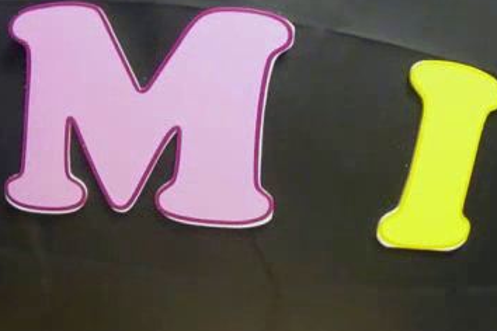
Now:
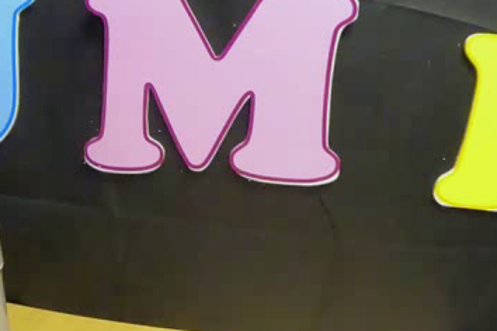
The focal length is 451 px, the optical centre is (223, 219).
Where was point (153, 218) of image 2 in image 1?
[77, 260]
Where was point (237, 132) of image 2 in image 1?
[163, 170]
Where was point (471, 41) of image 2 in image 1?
[416, 69]
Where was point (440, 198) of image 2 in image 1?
[383, 238]
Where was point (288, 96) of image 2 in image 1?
[217, 130]
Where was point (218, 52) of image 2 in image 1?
[143, 84]
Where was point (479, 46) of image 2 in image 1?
[425, 75]
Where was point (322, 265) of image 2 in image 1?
[257, 309]
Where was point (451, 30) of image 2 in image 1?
[396, 57]
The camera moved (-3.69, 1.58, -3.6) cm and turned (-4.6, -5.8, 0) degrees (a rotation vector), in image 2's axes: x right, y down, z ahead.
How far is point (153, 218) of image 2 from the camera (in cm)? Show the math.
Match in image 1: (77, 260)
Lens distortion: too large to triangulate
Depth ≈ 65.2 cm
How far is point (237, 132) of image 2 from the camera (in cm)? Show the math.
Match in image 1: (163, 170)
Lens distortion: too large to triangulate
Depth ≈ 57.7 cm
